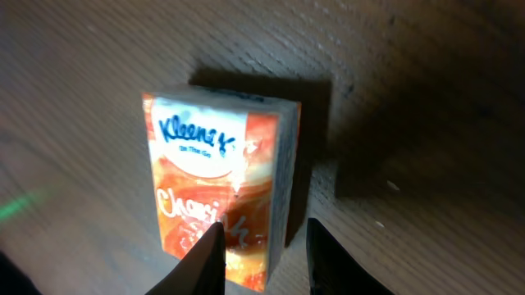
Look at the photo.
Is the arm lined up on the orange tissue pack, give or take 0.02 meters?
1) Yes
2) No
2) No
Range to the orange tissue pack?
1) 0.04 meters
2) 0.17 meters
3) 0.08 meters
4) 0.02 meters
3) 0.08 meters
